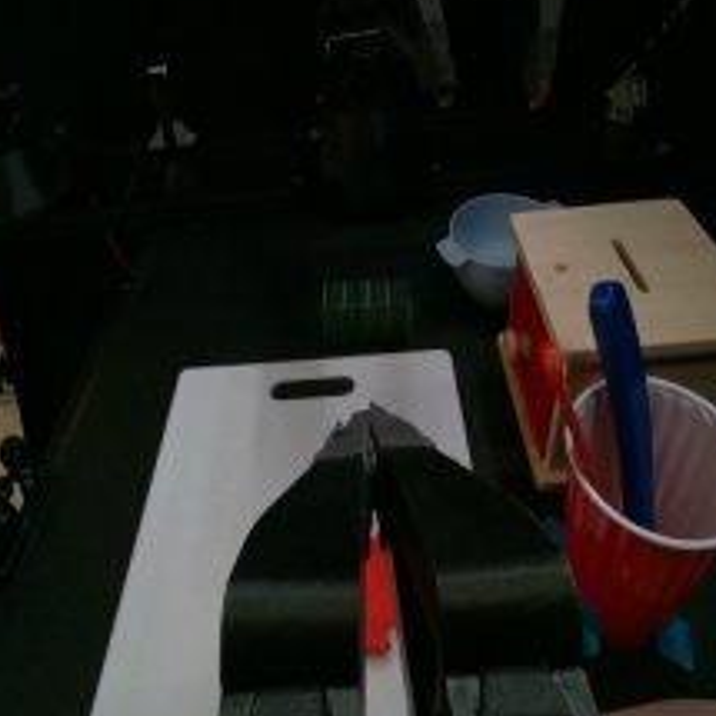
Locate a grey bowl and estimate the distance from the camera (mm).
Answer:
(501,241), 643 mm

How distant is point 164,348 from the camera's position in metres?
0.574

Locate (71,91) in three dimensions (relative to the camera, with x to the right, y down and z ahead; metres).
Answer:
(-0.494, -0.344, 0.888)

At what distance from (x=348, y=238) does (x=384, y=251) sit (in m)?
0.059

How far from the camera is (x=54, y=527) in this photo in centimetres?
42.5

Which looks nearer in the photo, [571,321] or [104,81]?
[571,321]

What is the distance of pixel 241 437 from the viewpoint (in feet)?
1.586

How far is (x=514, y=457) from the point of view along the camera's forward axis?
0.455 meters

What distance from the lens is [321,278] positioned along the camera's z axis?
0.651 metres

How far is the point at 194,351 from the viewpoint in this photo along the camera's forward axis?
1.869ft

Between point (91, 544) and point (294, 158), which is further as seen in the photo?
point (294, 158)

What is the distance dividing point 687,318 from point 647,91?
63.8cm

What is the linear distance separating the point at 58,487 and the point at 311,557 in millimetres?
460

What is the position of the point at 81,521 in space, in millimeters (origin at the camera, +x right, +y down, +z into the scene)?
(-232, 103, 429)

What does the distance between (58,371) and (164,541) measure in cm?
79.4

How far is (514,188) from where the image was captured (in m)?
0.783

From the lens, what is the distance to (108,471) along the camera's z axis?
463mm

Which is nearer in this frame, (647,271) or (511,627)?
(511,627)
